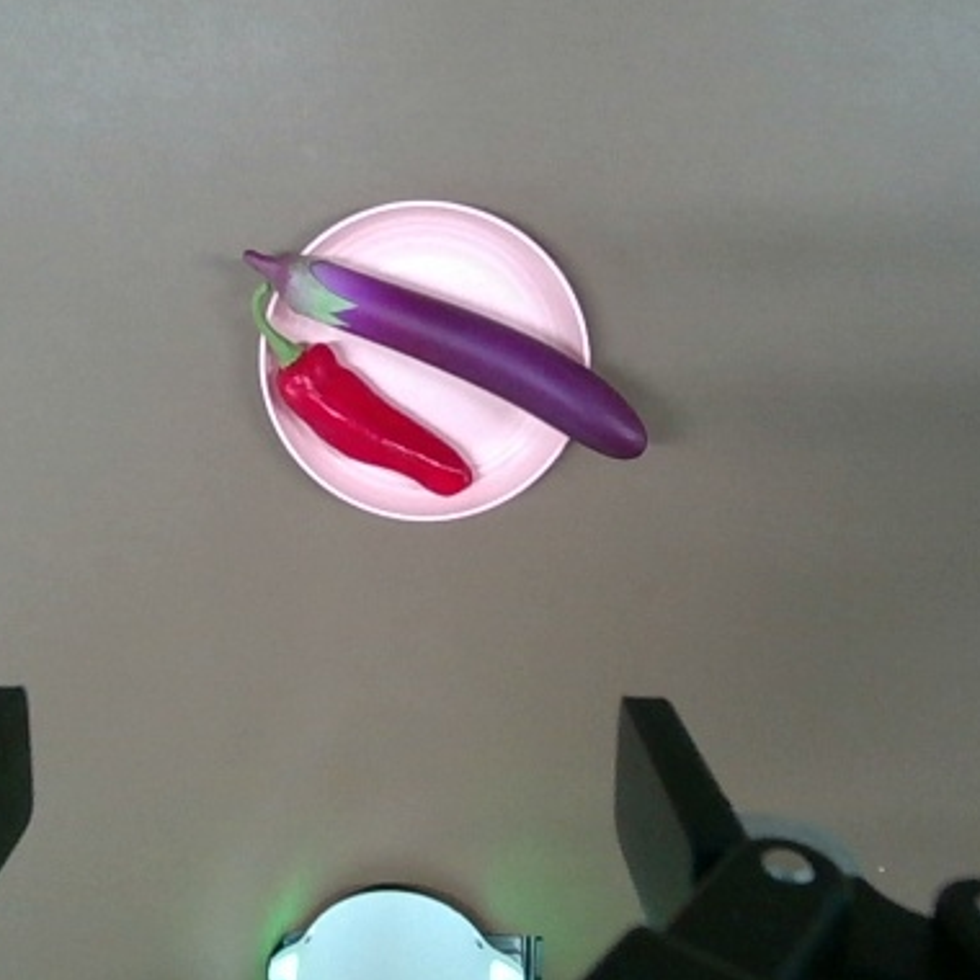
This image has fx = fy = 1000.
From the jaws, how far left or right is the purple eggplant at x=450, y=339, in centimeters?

right: 4.5 centimeters

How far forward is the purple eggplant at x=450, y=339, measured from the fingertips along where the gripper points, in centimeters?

40.6 centimeters

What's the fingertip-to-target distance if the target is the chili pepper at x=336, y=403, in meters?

0.439 meters

